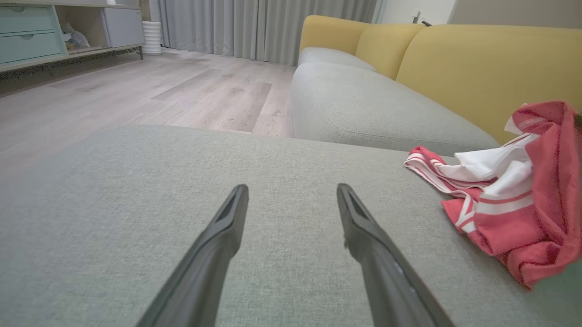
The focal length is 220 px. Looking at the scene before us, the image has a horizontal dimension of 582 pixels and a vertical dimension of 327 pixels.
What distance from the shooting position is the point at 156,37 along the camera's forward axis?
2.529 m

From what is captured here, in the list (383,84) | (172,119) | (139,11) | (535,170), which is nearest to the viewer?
(535,170)

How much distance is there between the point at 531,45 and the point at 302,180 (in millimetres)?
909

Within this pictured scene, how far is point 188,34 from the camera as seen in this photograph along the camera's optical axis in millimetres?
3119

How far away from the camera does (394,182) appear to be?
28.2 cm

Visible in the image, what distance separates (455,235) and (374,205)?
0.264 feet

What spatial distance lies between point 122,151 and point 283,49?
3460 mm

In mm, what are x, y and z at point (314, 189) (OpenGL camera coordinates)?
(27, -17, -250)

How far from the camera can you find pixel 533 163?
0.622 feet

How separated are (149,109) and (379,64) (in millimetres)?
1650

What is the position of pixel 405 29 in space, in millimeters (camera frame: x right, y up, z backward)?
(771, 979, -1462)

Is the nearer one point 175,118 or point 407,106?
point 407,106

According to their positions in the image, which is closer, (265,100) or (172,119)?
(172,119)

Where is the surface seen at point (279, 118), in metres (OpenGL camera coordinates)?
(-0.076, 0.360, -1.449)

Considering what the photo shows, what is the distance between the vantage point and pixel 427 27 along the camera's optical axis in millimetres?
1287

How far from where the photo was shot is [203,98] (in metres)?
1.579

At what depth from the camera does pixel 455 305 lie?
158 mm

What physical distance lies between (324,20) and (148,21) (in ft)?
6.697

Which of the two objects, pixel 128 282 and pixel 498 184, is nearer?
pixel 128 282

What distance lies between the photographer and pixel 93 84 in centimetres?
152.1

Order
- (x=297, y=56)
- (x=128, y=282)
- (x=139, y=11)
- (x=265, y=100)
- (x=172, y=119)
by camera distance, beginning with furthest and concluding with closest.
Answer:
1. (x=297, y=56)
2. (x=139, y=11)
3. (x=265, y=100)
4. (x=172, y=119)
5. (x=128, y=282)

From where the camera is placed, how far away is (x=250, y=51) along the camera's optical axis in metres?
3.248

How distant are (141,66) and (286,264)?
264.3 cm
